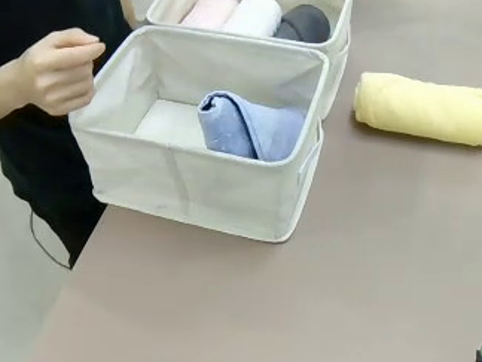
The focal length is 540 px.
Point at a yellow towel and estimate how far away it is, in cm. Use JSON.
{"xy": [452, 113], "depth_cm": 73.6}
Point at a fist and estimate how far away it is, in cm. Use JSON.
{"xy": [55, 69], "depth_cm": 51.5}
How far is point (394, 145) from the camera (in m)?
0.776
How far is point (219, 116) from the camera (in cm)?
54.6
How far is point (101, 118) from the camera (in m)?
0.674
